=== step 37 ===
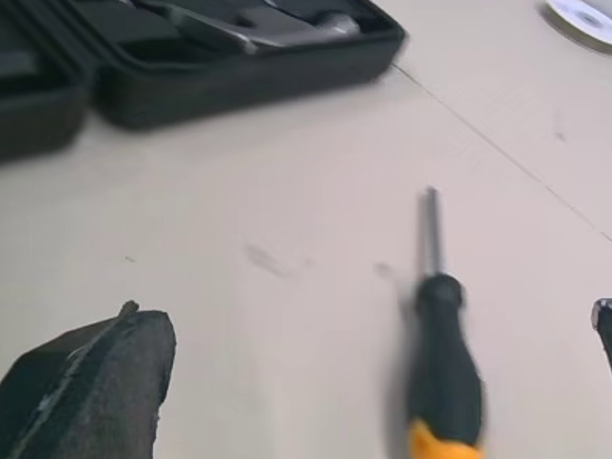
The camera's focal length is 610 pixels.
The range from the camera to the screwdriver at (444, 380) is 0.187 meters.
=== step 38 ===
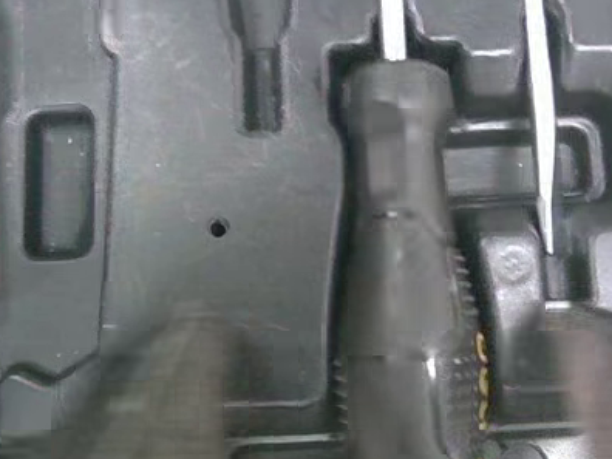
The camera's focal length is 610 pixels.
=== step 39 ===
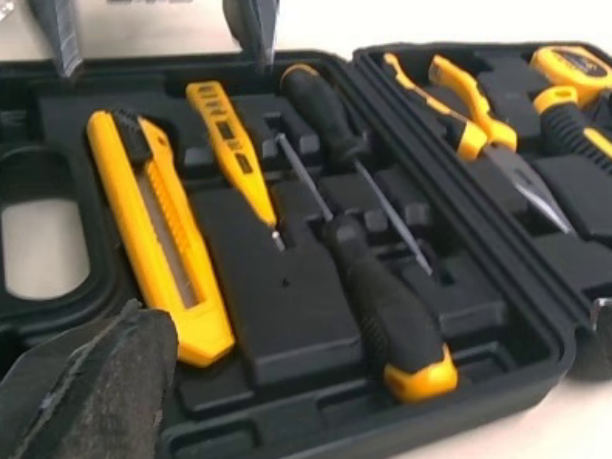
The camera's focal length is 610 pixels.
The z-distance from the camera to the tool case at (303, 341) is 0.200 meters.
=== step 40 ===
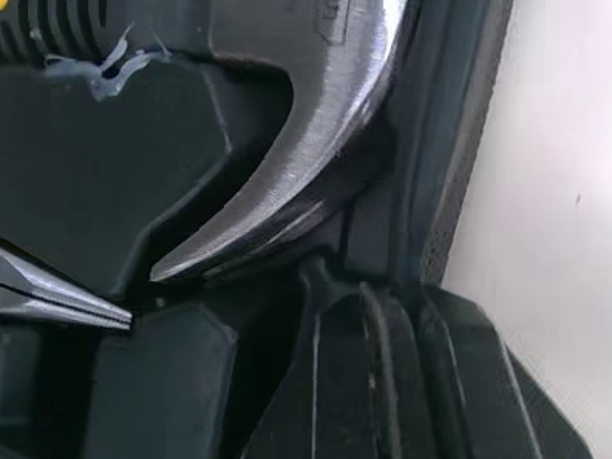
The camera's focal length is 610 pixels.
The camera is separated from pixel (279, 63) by 0.090 meters.
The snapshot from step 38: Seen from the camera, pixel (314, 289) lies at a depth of 0.104 meters.
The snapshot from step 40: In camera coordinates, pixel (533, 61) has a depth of 0.099 meters.
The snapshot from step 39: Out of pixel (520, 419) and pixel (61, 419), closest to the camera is pixel (61, 419).
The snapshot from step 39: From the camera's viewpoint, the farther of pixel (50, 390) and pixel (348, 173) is pixel (348, 173).
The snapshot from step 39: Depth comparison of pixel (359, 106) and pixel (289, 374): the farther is pixel (359, 106).
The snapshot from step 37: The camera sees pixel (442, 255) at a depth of 0.262 meters.
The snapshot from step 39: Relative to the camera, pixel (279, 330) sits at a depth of 0.202 meters.
